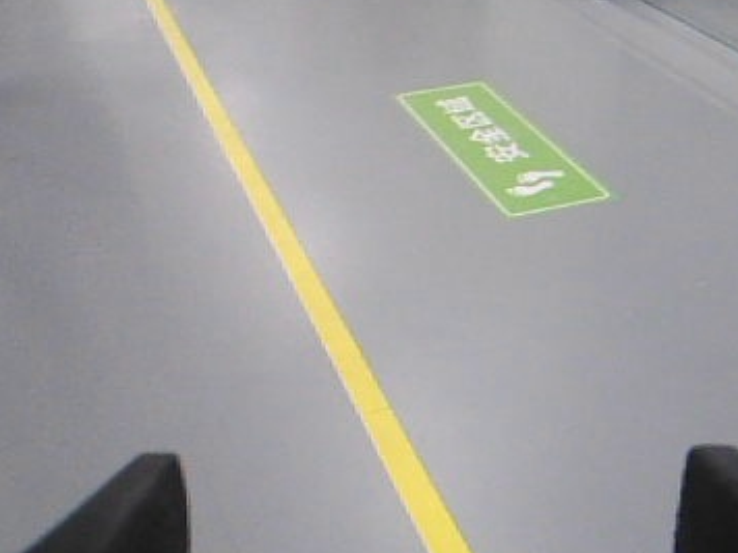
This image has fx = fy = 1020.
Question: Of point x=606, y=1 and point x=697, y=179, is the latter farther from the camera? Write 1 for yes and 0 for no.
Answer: 0

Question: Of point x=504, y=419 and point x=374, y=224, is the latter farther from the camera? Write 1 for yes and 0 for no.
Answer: 1

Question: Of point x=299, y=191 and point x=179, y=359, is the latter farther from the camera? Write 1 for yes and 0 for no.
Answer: 0

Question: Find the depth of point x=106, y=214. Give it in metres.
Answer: 2.27

